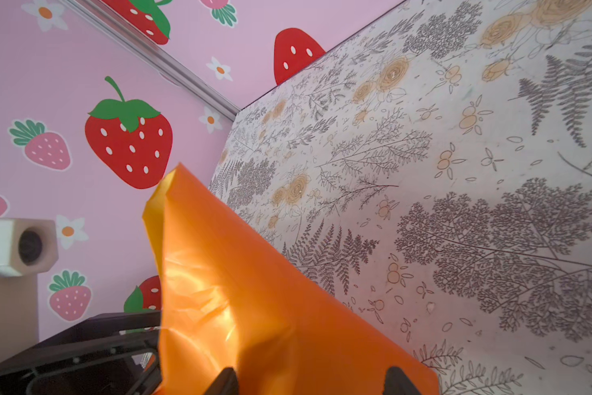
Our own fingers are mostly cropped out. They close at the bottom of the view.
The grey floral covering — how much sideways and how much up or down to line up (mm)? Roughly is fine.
right 119, then up 33
